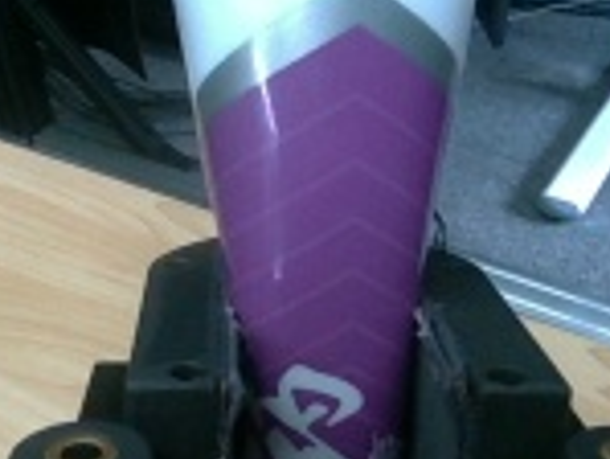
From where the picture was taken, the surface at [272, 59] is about 0.081 m away.
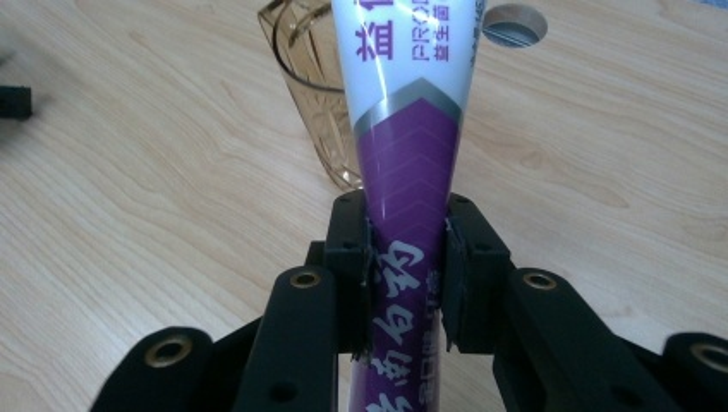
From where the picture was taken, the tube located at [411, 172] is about 0.082 m away.
